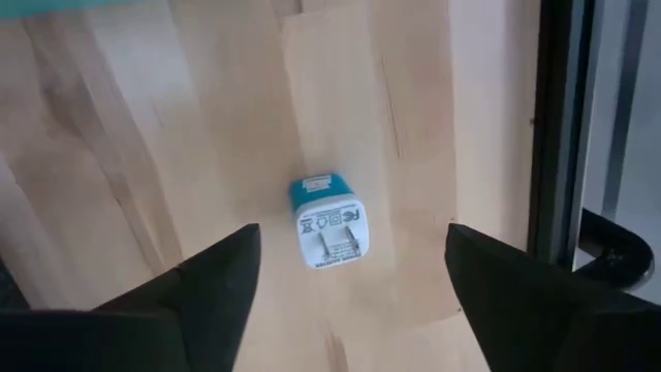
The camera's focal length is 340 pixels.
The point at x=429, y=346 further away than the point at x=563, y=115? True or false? True.
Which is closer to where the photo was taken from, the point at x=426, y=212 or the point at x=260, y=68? The point at x=260, y=68.
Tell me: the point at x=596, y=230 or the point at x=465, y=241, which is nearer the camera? The point at x=465, y=241.
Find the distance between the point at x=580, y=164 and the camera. 21.1 cm.
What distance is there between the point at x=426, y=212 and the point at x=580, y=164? 10.3 cm.
